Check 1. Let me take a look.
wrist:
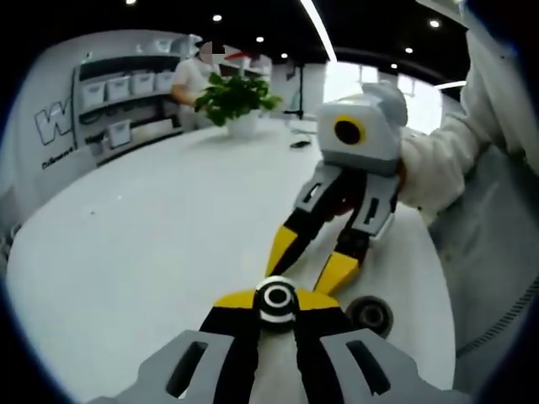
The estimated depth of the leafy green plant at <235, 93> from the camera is 22.9 inches.
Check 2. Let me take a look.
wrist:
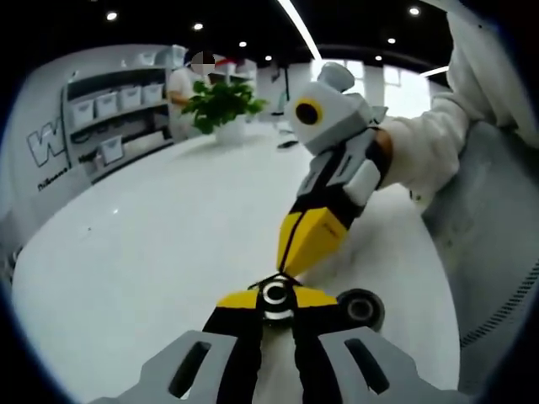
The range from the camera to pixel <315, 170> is 6.7 inches.
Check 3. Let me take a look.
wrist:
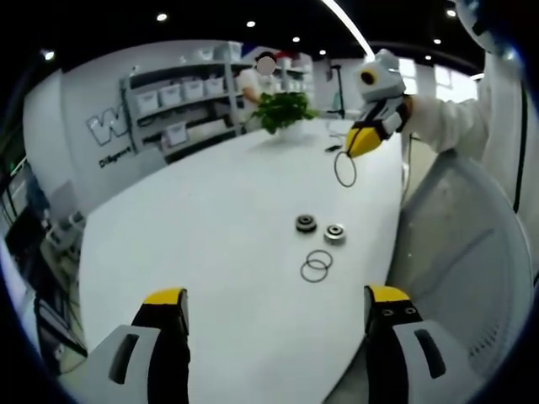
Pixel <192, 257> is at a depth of 12.5 inches.
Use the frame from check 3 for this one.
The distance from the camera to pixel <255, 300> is 9.2 inches.
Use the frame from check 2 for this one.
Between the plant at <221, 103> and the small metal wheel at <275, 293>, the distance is 27.5 inches.
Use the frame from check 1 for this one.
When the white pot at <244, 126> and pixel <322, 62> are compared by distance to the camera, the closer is the white pot at <244, 126>.
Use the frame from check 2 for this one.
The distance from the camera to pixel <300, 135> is 6.9 inches.
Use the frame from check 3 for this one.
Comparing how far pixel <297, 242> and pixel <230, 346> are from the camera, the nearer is pixel <230, 346>.
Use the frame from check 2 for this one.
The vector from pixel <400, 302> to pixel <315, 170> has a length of 6.0 inches.
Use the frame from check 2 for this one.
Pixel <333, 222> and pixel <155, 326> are 6.6 inches apart.
